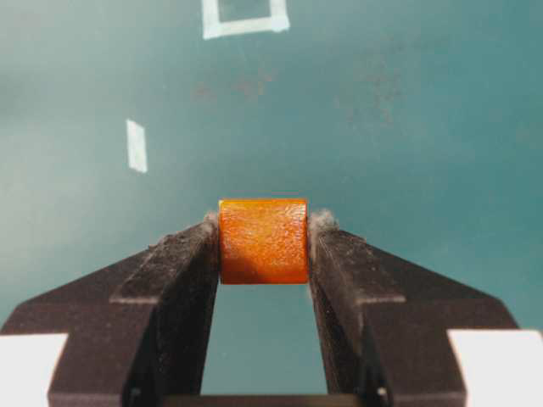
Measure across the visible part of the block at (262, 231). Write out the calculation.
Physical size ≈ 2.4 cm
Opposite edges: (262, 199), (264, 283)
Size in the image = sqrt((264 - 262)^2 + (283 - 199)^2) = 84 px
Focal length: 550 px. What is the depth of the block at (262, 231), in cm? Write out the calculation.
Depth = focal length * physical size / size in the image = 550 * 2.4 / 84 = 15.7 cm
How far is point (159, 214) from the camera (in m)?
0.369
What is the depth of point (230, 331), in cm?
34.4
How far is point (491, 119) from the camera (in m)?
0.382
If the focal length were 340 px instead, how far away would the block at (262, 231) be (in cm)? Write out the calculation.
Depth = focal length * physical size / size in the image = 340 * 2.4 / 84 = 9.7 cm
